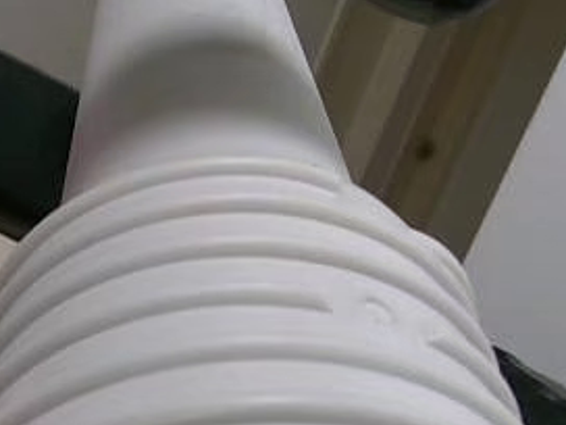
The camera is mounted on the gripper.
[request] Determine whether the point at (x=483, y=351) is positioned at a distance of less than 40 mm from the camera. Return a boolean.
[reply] False
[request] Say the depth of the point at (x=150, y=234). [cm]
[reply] Approx. 6.4 cm
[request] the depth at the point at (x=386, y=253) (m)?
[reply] Approx. 0.068 m
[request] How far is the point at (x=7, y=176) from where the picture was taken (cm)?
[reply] Approx. 12.3 cm
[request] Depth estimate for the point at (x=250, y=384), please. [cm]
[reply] Approx. 5.4 cm
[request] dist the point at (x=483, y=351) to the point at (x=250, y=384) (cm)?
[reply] Approx. 2.5 cm
